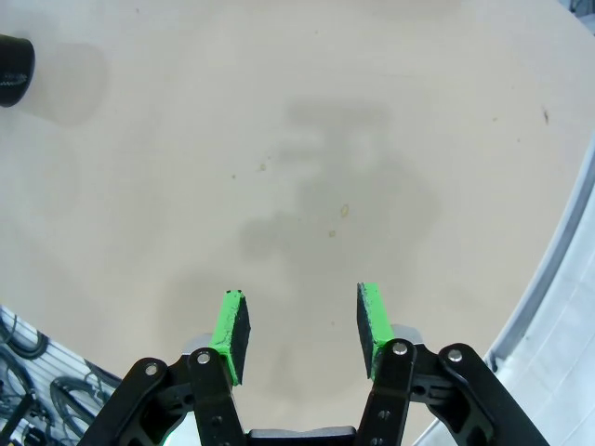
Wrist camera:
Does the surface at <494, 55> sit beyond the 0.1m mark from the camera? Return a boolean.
True
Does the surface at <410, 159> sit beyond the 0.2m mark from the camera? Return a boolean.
True
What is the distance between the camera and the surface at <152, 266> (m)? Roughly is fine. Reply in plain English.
The camera sees the surface at <152, 266> at a depth of 0.30m.
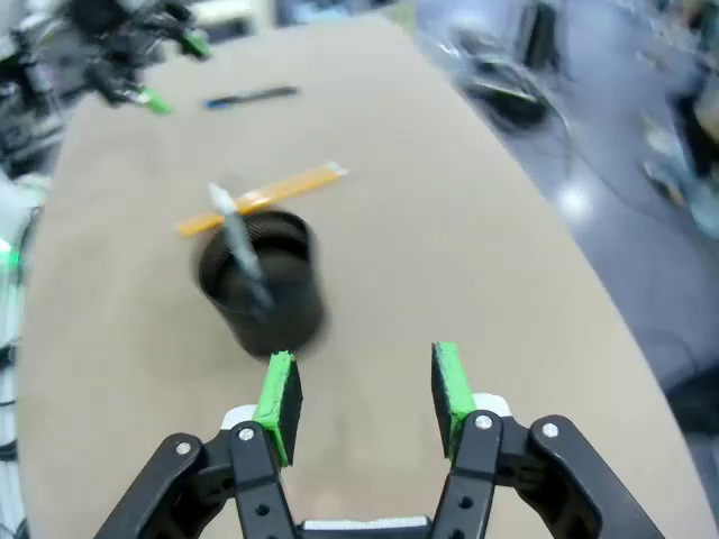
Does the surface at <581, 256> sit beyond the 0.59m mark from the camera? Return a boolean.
False
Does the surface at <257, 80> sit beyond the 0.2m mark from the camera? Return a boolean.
True
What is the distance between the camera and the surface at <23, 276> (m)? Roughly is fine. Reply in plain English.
The camera sees the surface at <23, 276> at a depth of 0.53m.
